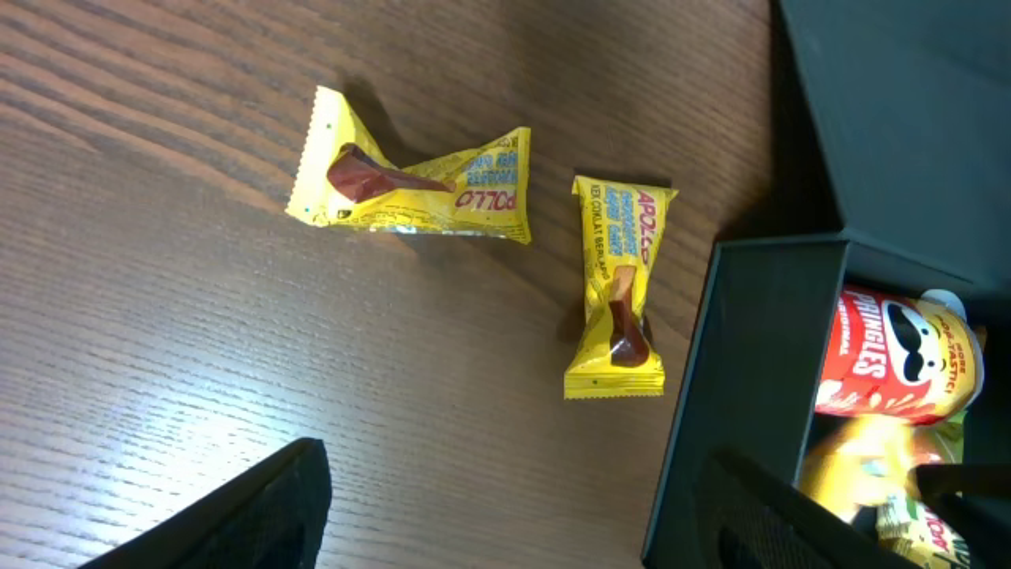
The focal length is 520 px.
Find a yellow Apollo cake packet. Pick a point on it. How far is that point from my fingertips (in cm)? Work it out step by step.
Where the fingertips would meet: at (503, 467), depth: about 9.5 cm
Yellow Apollo cake packet: at (454, 195), depth: about 20.9 cm
Ahead = object depth - fingertip depth = 20.9 - 9.5 = 11.4 cm
Right of the fingertips: about -2.1 cm
Down from the fingertips: about -7.0 cm
Distance = sqrt(ahead^2 + right^2 + down^2) = sqrt(11.4^2 + (-2.1)^2 + (-7.0)^2) = 13.5 cm
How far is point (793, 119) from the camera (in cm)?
29.8
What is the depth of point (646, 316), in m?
0.275
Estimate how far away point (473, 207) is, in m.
0.218
